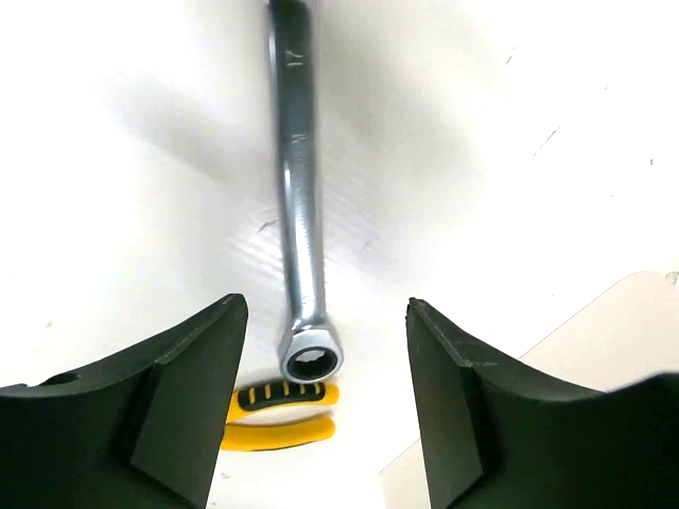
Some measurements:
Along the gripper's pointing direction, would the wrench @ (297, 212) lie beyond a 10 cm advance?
no
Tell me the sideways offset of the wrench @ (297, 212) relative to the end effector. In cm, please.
Best guess: 1.2 cm left.
